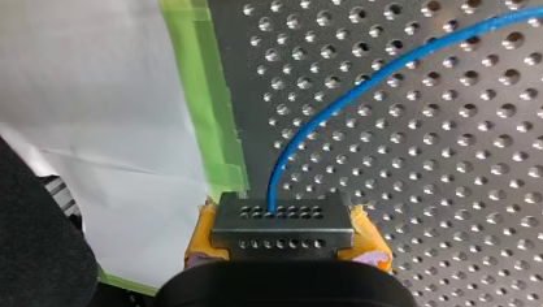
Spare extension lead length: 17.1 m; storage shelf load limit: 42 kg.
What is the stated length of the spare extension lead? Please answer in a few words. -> 17.1 m
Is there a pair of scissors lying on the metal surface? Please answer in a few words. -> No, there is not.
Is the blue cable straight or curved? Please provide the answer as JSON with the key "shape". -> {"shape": "curved"}
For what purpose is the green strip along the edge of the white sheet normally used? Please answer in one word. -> Sticking
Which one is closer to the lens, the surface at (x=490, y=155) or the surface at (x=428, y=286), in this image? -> surface at (x=490, y=155)
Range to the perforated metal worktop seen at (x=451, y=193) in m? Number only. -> 0.267
